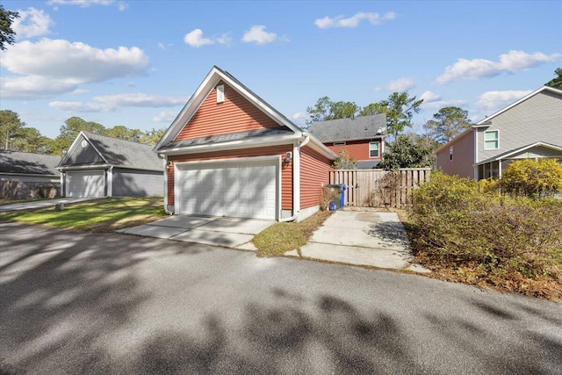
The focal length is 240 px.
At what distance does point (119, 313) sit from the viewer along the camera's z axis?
2.85 meters

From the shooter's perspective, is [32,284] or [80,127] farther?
[80,127]

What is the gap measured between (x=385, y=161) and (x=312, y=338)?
14.0 meters

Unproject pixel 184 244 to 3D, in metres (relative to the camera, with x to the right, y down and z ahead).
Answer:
(-2.35, 1.40, 5.80)

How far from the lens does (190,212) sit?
32.7 ft

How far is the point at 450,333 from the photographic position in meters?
2.42

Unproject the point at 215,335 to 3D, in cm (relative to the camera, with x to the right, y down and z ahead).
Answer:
(-66, 150, 241)

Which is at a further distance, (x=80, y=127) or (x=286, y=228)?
(x=80, y=127)

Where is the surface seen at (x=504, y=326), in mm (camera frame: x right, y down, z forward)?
(2373, 1473, 2521)

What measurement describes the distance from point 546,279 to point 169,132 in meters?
11.4

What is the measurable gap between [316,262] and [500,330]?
264 centimetres

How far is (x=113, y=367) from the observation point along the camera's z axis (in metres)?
2.01

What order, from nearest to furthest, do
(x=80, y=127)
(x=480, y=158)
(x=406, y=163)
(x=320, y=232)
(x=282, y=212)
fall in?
(x=320, y=232) < (x=282, y=212) < (x=406, y=163) < (x=480, y=158) < (x=80, y=127)

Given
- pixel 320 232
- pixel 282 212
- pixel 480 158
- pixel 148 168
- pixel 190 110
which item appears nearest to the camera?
pixel 320 232

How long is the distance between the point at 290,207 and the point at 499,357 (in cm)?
624

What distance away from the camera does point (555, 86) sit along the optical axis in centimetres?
2892

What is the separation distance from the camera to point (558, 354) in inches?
83.5

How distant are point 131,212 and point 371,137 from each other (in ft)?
64.6

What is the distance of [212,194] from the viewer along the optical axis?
374 inches

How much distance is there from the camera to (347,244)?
5.52 metres

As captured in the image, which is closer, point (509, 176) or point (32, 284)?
point (32, 284)

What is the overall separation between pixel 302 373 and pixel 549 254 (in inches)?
151

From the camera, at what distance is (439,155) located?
2806cm
